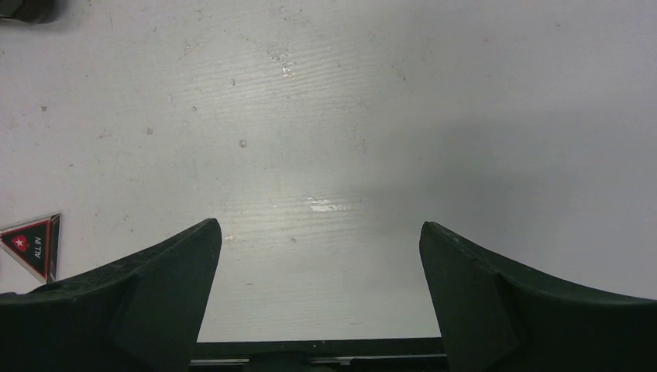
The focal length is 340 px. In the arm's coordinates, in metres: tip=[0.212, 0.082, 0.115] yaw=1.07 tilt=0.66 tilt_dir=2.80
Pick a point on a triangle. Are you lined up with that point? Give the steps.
Triangle: pixel (28, 239)
Going straight down, the gripper lands at: (339, 177)
Offset right in the image ≈ -0.276 m
Offset up in the image ≈ -0.062 m
Image right, in the arm's axes = (cos(yaw), sin(yaw)) = (cos(1.07), sin(1.07)) = (0.480, 0.877)
Image up, in the arm's axes = (-sin(yaw), cos(yaw)) = (-0.877, 0.480)
Move = offset right · image right + offset up · image up = -0.276 · (0.480, 0.877) + (-0.062) · (-0.877, 0.480) = (-0.078, -0.272) m
Goal = tip + move = (0.212, 0.082) + (-0.078, -0.272) = (0.134, -0.190) m
Distance to move = √((-0.078)² + (-0.272)²) = 0.283 m
Lined up (within 0.02 m)? 0.283 ≥ 0.02, so no
